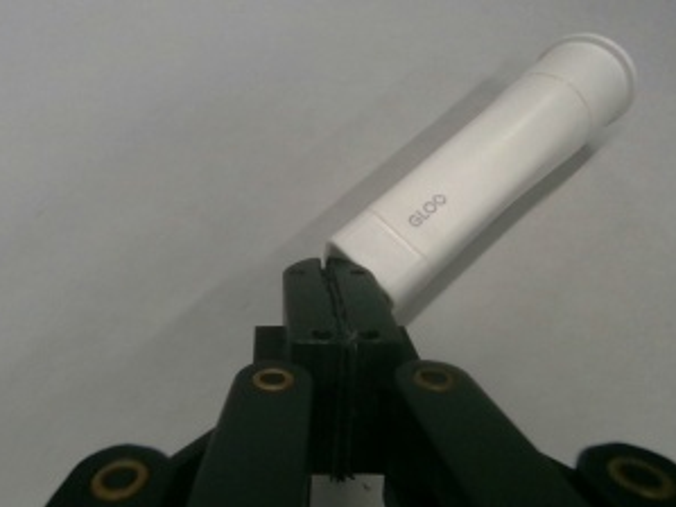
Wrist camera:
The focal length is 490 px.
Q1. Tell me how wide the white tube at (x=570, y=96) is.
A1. 1.8 cm.

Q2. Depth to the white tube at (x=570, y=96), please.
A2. 10.2 cm.

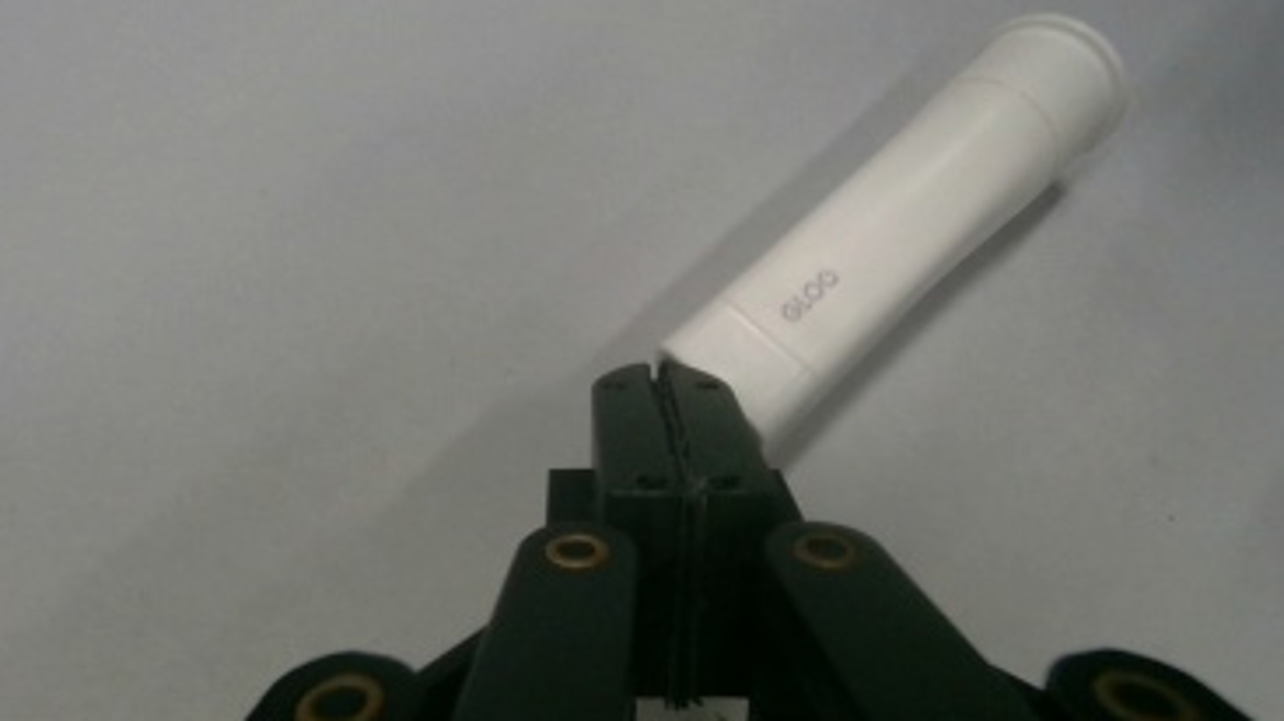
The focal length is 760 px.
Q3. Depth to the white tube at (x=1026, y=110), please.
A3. 10.1 cm.

